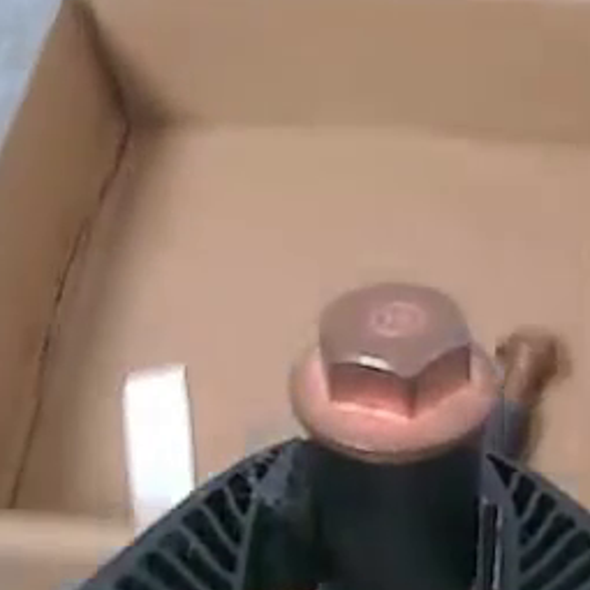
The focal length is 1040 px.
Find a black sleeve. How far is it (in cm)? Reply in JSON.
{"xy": [392, 568], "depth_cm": 11.8}
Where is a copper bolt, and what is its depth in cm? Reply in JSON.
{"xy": [396, 371], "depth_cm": 10.4}
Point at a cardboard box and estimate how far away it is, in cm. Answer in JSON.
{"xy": [362, 54], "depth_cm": 35.4}
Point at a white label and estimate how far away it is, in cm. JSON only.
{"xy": [160, 424], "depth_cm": 31.9}
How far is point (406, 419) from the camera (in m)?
0.11
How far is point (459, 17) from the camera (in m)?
0.34
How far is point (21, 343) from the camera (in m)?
0.31
